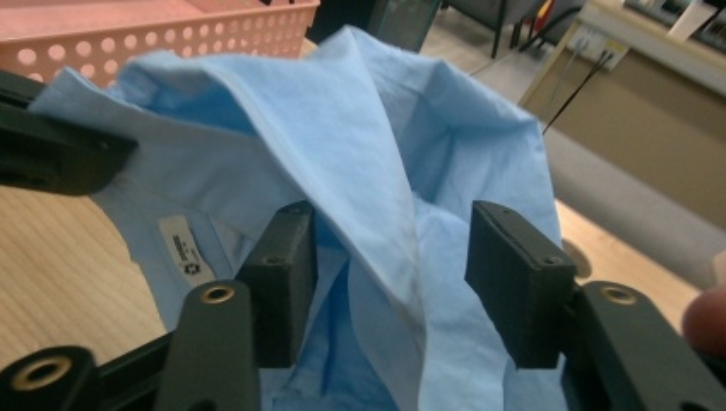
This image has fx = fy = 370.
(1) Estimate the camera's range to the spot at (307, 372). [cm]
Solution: 19.6 cm.
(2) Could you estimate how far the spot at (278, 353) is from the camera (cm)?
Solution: 7.1 cm.
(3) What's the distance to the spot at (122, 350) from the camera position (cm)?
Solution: 18.6 cm.
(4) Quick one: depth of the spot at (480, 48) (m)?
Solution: 2.894 m.
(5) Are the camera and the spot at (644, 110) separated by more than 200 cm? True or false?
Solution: False.
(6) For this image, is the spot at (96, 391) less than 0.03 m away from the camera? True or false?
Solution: False.
